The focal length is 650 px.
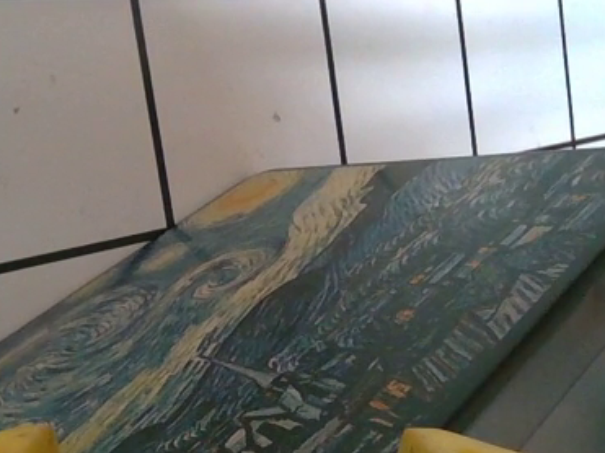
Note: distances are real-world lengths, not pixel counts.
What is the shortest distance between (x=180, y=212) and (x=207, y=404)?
15.2 centimetres

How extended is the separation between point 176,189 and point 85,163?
4.1 centimetres

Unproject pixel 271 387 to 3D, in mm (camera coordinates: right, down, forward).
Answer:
(-6, 32, 128)

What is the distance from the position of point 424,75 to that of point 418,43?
0.058 feet

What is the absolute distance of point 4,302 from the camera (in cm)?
22.7

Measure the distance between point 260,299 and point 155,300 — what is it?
0.045 meters

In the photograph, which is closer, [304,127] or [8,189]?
[8,189]

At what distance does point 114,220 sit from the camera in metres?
0.254

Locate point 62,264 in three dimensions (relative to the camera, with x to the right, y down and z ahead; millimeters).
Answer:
(-93, 15, 241)

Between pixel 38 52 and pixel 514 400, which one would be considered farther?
pixel 38 52

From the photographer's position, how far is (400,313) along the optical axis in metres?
0.137

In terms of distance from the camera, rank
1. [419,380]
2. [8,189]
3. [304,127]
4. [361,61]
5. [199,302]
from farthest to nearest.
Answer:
[361,61], [304,127], [8,189], [199,302], [419,380]

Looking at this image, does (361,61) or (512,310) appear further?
(361,61)

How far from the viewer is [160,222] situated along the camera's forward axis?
0.266 meters

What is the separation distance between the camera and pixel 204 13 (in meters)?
0.277

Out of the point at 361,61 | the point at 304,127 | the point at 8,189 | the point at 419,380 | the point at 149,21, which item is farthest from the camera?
the point at 361,61

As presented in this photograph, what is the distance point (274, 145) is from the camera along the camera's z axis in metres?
0.301

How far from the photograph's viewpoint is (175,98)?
0.883ft

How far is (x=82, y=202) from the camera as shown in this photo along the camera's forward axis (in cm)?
24.5

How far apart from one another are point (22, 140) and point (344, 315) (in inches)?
5.97

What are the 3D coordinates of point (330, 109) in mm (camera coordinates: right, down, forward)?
(13, -57, 321)

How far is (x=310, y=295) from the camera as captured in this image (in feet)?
0.521

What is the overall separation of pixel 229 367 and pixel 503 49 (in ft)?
1.065
